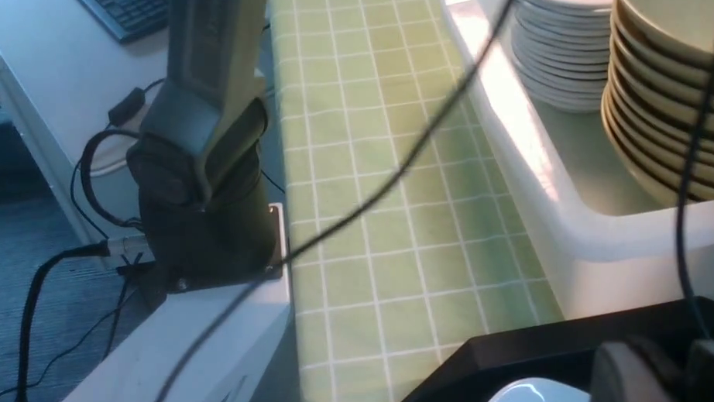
(1) So how far away from us is the spot at pixel (391, 308) in this picture? No need to be exact.
Solution: Approximately 484 millimetres
(2) what's the real distance the spot at pixel (687, 235) to the spot at pixel (64, 279)
No need to be exact.
Solution: Approximately 1322 millimetres
(3) Does the spot at pixel (256, 86) appear deeper in the image than the spot at pixel (52, 157)?
Solution: No
(4) Pick the farther one: the spot at pixel (687, 235) or the spot at pixel (64, 279).
Solution: The spot at pixel (64, 279)
(5) camera-to-spot at pixel (415, 168) minus camera-to-spot at pixel (568, 232)? No need to be exact.
Solution: Approximately 200 millimetres
